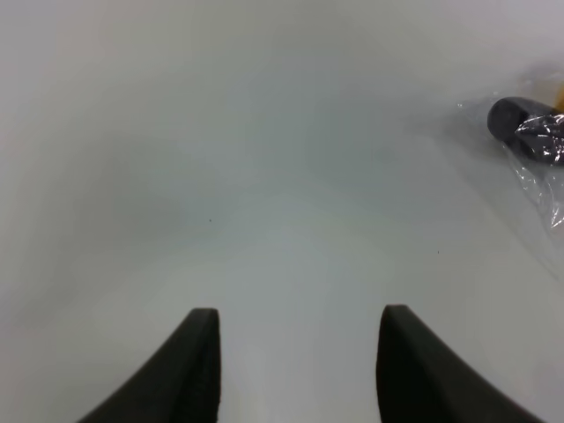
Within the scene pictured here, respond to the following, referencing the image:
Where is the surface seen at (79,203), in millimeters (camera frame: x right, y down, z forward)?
(-152, -4, 408)

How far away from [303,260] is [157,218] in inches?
4.48

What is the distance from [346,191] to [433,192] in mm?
68

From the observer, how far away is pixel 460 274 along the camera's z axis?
0.377 metres

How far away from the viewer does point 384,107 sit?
479 millimetres

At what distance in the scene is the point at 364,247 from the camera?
38.9 cm

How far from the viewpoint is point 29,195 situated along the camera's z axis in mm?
412

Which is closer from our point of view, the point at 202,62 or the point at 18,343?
the point at 18,343

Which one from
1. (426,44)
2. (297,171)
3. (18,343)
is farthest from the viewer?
(426,44)

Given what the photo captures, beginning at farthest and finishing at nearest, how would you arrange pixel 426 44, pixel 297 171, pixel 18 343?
pixel 426 44 → pixel 297 171 → pixel 18 343

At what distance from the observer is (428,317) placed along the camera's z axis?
1.169 feet

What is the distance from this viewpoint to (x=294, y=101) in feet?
1.582

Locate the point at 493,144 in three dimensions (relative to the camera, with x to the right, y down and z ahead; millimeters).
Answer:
(179, -54, 455)

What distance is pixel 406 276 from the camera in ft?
1.229

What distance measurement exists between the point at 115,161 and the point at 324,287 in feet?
0.654

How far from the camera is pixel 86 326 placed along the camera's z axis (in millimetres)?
346

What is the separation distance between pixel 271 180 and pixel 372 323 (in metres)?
0.140

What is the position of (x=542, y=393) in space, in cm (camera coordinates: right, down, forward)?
(15.9, 11.2, 32.8)

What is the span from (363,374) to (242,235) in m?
0.129

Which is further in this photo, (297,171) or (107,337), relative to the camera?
(297,171)

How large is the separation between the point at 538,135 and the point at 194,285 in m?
0.307

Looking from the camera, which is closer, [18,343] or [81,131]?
[18,343]

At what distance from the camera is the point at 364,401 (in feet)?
1.057
